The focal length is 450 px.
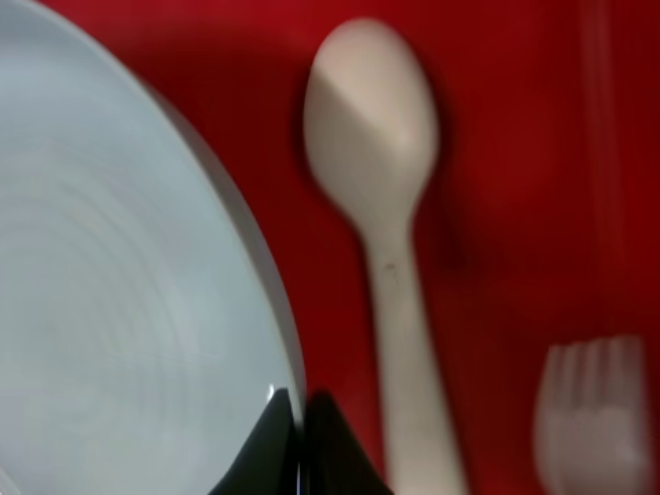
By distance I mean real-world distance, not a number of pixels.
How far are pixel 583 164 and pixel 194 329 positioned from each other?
11.2cm

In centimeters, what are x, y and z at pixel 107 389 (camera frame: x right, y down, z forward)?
(-6.9, 4.4, 13.4)

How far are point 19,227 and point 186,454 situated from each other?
0.09 meters

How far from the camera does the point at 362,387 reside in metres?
0.14

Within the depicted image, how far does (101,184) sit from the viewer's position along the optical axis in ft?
0.41

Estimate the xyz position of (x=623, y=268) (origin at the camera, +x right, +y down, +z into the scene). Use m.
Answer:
(0.074, 0.005, 0.117)

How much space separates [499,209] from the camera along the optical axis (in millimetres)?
121

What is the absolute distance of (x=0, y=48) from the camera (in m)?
0.12

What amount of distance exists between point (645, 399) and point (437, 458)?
56mm

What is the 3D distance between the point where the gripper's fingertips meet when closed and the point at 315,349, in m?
0.04

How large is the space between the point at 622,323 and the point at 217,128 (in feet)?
0.40

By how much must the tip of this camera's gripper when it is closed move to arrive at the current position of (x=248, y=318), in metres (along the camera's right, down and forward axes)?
(-0.017, -0.015, 0.027)

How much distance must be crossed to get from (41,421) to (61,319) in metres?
0.04

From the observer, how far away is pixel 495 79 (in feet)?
0.38

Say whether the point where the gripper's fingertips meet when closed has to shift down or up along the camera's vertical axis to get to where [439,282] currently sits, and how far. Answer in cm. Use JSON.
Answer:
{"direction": "up", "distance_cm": 2.5}

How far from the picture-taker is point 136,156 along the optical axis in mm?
121

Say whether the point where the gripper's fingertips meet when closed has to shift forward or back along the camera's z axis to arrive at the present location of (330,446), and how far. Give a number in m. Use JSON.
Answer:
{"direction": "back", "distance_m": 0.027}

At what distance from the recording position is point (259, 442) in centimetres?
6.8

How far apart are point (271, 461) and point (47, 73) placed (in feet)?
0.40

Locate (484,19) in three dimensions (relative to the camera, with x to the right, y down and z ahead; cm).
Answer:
(3.9, -5.8, 11.5)

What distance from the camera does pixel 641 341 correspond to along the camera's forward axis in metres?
0.12

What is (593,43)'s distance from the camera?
111mm
